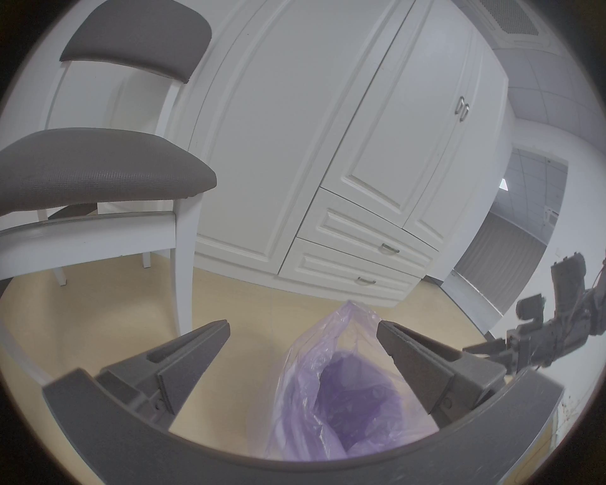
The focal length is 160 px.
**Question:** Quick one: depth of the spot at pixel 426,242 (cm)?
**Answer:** 67.9cm

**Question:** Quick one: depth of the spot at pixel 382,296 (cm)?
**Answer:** 81.0cm

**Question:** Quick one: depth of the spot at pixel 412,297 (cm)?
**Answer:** 118.4cm

